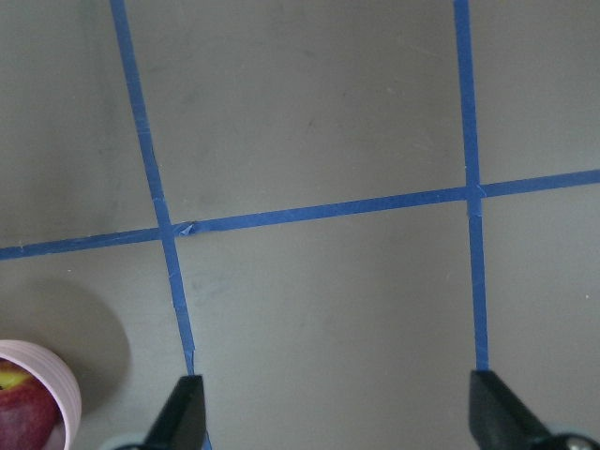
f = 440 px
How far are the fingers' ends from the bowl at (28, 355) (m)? 0.275
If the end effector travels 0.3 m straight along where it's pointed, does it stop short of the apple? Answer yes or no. No
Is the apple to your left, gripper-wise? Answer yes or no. Yes
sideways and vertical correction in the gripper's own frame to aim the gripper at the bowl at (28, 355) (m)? 0.219 left, 0.056 down
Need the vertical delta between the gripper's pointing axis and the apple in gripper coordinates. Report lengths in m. 0.098 down
